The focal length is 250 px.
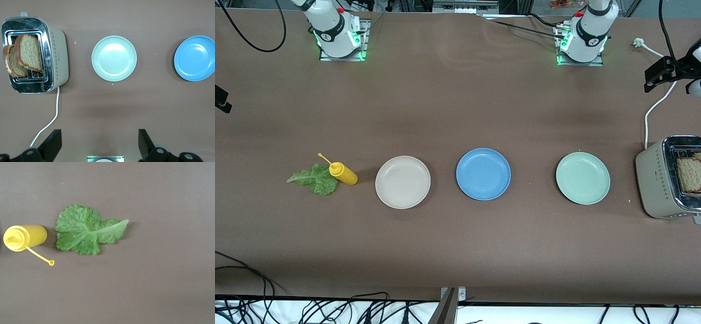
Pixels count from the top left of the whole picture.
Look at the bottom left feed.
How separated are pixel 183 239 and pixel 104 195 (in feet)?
0.71

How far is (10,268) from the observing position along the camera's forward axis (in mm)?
607

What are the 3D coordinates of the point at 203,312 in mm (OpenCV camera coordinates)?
(239, 172, 611)

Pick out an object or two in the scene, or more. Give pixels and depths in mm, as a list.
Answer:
- lettuce (84, 230): 573 mm

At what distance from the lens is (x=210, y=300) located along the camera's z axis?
60.8 centimetres

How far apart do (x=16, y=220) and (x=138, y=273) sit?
1.042 feet

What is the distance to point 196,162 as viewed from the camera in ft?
1.89

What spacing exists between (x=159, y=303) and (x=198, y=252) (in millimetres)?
155

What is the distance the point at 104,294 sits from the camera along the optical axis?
611 mm

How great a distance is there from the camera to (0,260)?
605 millimetres

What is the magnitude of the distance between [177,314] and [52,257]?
336 mm

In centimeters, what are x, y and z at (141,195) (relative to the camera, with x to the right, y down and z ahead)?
(7.9, -11.2, 58.6)

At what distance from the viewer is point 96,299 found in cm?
61.2

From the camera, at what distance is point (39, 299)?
61.4cm

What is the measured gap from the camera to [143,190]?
0.58 metres
